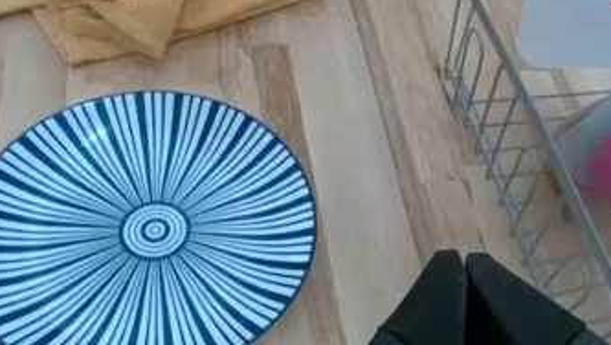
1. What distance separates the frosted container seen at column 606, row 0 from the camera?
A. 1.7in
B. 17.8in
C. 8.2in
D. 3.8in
B
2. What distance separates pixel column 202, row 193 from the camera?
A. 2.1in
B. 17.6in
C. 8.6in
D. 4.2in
B
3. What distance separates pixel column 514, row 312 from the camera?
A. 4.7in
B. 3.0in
B
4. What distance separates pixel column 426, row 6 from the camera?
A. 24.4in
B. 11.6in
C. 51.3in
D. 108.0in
A
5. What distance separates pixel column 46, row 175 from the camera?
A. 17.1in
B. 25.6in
A
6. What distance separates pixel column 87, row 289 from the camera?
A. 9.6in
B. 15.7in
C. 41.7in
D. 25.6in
B
